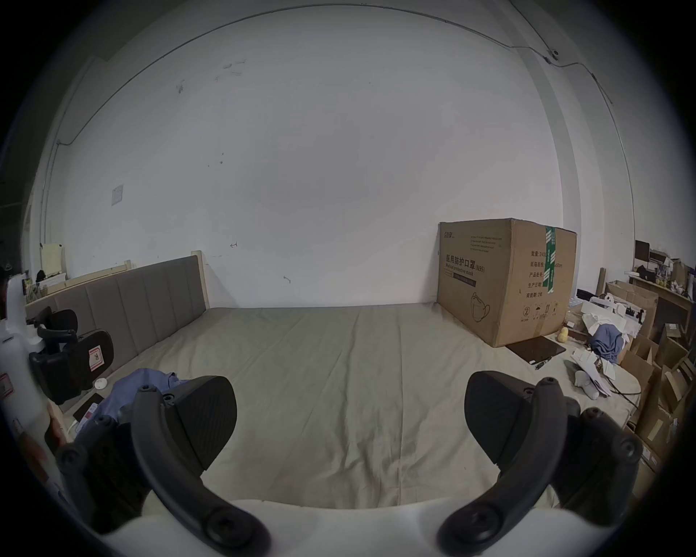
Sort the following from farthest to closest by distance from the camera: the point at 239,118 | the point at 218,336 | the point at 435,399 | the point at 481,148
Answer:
the point at 481,148
the point at 239,118
the point at 218,336
the point at 435,399

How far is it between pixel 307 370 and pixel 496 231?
0.84m

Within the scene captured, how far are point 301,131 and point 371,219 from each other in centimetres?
68.4

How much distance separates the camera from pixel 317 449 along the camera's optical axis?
0.32 meters

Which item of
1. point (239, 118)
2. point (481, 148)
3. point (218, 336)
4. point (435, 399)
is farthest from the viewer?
point (481, 148)

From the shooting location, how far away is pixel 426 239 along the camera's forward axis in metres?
1.17

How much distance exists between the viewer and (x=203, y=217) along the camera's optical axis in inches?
42.75

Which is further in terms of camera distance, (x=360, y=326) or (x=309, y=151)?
(x=309, y=151)

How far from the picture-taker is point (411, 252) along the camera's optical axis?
1187 mm

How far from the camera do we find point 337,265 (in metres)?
1.19

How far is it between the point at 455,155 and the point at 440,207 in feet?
1.25

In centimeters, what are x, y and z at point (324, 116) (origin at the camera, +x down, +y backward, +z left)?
(-97.5, -98.6, 13.7)

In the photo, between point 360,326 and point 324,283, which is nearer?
point 360,326

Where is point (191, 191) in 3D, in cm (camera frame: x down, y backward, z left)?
(-58.1, -103.8, 103.4)

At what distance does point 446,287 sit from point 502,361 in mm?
617

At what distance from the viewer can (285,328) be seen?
2.998 ft

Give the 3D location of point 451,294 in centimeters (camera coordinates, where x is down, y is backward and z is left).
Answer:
(8.6, -104.8, -57.5)

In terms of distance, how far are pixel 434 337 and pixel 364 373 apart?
0.38 meters

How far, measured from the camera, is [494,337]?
2.159ft

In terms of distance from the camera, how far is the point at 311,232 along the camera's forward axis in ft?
3.75

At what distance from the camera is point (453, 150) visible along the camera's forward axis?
3.409 ft

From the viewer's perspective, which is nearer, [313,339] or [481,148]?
[313,339]

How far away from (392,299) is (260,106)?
1522mm
